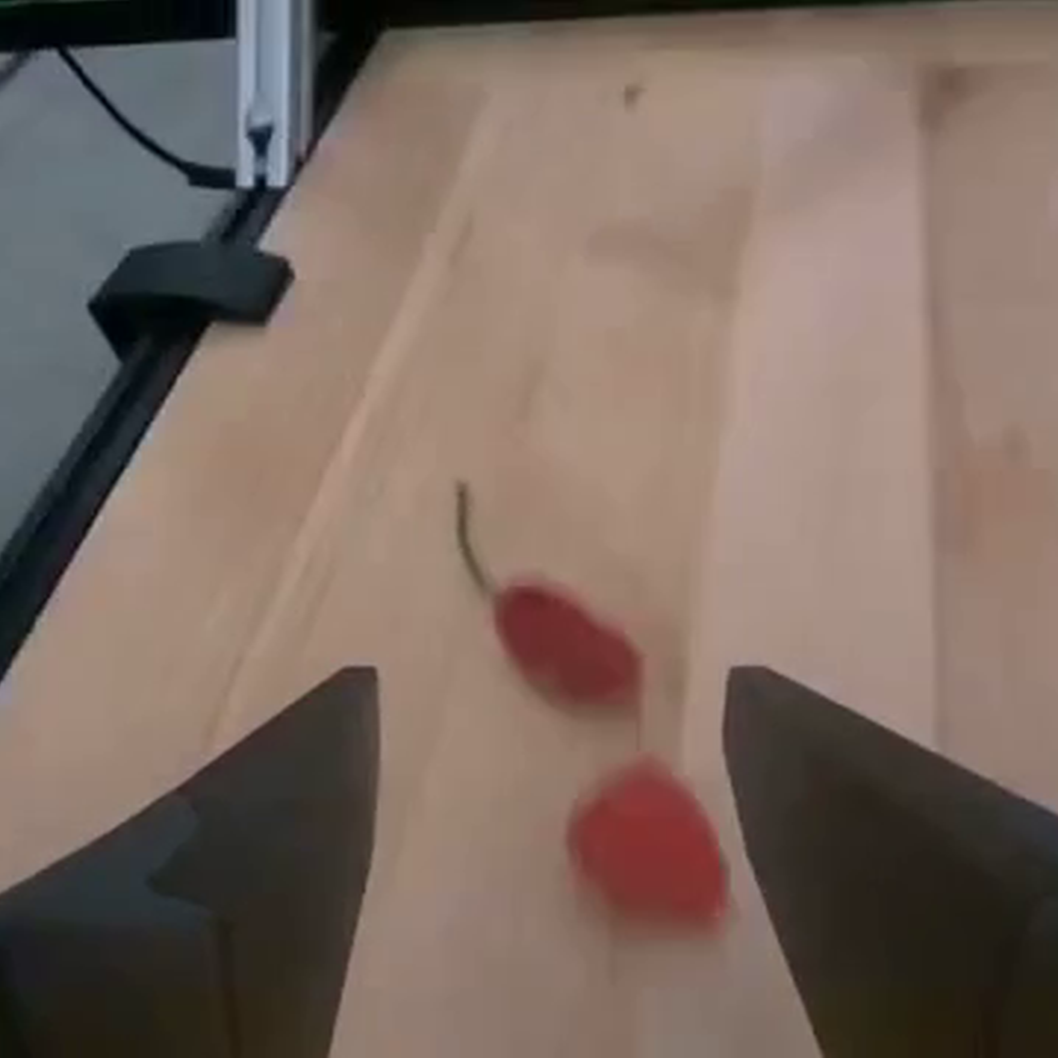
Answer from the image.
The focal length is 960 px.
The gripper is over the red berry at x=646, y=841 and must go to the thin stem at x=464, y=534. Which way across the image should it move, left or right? Left.
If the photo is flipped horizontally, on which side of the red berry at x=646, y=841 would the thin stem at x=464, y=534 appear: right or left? Right.
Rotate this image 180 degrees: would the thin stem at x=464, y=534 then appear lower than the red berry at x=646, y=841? Yes.
